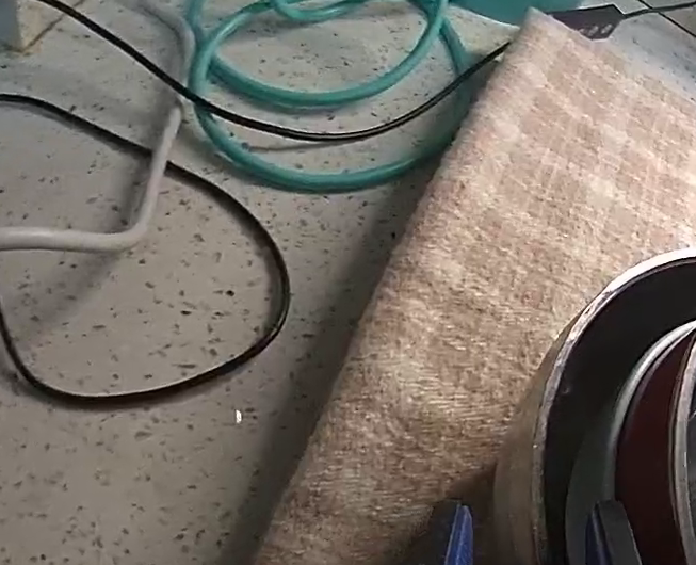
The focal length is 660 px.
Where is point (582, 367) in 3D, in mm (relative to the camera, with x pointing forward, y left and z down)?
(137, -52, 19)

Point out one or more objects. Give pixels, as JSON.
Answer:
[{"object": "large steel bowl", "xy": [541, 409]}]

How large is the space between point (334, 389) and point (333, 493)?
0.100ft

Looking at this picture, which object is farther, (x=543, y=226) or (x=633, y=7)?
(x=633, y=7)

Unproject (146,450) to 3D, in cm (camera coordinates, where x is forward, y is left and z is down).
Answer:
(20.6, 6.9, 5.2)

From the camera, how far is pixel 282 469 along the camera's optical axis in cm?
21.1

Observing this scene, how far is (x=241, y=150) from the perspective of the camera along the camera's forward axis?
0.859ft

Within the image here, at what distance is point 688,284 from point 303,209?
6.22 inches

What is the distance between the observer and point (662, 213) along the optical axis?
0.26 meters

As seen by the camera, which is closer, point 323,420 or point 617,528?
point 617,528

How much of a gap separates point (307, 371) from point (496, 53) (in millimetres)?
203

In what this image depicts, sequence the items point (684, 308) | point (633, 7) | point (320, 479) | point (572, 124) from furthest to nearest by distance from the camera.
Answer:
1. point (633, 7)
2. point (572, 124)
3. point (320, 479)
4. point (684, 308)

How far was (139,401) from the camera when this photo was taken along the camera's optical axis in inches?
8.35

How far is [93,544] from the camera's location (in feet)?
0.61

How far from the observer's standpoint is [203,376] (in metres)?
0.22

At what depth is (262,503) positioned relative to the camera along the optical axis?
0.20m

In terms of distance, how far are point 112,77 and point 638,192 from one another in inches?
9.60

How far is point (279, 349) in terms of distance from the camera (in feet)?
0.76
